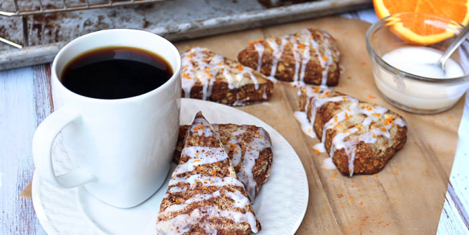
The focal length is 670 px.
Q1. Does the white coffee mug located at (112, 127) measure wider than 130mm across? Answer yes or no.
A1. No

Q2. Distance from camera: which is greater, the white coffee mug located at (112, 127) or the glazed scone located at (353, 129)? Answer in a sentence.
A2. Between the white coffee mug located at (112, 127) and the glazed scone located at (353, 129), the greater distance from the camera belongs to the glazed scone.

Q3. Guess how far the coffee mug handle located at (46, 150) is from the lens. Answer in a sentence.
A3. The coffee mug handle located at (46, 150) sits 40.9cm from the camera.

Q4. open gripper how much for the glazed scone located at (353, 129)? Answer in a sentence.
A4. To grasp the glazed scone located at (353, 129), the gripper must open about 5.9cm.

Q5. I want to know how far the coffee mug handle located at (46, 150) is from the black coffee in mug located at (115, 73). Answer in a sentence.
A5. distance from the coffee mug handle located at (46, 150) to the black coffee in mug located at (115, 73) is roughly 7.4cm

